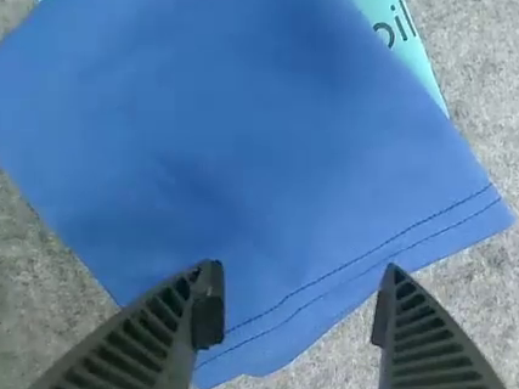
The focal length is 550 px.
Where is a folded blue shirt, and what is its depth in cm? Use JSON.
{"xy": [230, 129], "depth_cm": 20.7}
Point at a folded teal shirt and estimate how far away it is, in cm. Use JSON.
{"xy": [405, 18], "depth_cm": 25.3}
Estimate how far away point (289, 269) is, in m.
0.21
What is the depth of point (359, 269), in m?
0.21
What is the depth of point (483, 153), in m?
0.29
